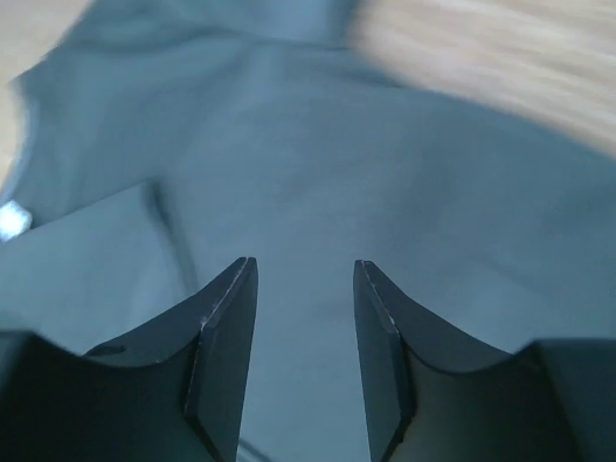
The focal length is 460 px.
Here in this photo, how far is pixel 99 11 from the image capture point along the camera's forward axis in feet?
1.059

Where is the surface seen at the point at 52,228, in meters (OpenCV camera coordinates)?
(-0.191, -0.002, 0.341)

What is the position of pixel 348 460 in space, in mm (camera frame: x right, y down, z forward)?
(24, 135, 273)

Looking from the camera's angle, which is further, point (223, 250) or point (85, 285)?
point (85, 285)

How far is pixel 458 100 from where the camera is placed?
0.246 m

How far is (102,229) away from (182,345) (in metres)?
0.279

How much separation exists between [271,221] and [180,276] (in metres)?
0.075

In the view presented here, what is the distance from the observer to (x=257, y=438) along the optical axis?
29.1 centimetres

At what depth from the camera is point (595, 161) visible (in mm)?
225

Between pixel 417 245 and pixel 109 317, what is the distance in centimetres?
22.1

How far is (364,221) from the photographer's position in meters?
0.265

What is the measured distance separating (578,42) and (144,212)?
0.908 ft

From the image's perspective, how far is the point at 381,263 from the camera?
0.861ft

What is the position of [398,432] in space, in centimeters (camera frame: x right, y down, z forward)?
(1.5, 3.3, 7.6)

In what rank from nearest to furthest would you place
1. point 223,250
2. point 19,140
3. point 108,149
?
point 223,250 → point 108,149 → point 19,140

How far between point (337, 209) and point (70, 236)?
0.203 meters

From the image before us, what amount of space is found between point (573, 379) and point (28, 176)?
1.300ft

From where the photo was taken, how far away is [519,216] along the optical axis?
238mm

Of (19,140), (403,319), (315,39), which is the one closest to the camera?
(403,319)

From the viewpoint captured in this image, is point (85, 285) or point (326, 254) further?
point (85, 285)

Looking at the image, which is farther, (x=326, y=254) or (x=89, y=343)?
(x=89, y=343)

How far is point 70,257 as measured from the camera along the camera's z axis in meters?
0.336

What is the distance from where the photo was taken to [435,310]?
0.831 feet
